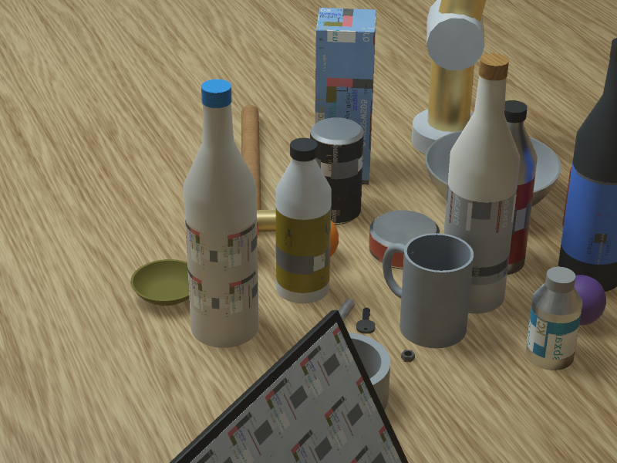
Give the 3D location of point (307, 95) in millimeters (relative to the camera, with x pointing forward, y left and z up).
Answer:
(1899, 2, 204)

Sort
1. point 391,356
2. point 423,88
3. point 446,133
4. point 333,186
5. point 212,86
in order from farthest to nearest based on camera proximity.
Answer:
point 423,88 > point 446,133 > point 333,186 > point 391,356 > point 212,86

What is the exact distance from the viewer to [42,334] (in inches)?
55.51

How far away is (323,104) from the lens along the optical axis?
1.62 metres

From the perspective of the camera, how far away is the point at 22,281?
4.903 feet

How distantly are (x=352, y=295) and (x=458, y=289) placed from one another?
0.526 feet

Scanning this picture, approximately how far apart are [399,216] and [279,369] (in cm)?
50.9

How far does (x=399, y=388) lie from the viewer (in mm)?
1338

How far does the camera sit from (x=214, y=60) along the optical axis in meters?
2.00

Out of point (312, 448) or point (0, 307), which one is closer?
point (312, 448)

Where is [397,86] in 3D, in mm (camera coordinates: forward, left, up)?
(1927, -136, 221)

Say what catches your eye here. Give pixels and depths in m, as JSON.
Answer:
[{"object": "bottle", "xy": [303, 227], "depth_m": 1.404}, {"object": "can", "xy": [341, 164], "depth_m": 1.550}]

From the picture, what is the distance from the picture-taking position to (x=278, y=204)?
140.9 cm

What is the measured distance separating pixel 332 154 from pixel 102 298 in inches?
12.87

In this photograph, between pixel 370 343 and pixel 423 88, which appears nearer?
pixel 370 343

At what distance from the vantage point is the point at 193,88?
191.6 centimetres

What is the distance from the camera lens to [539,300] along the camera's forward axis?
1.33 metres

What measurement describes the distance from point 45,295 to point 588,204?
2.067ft
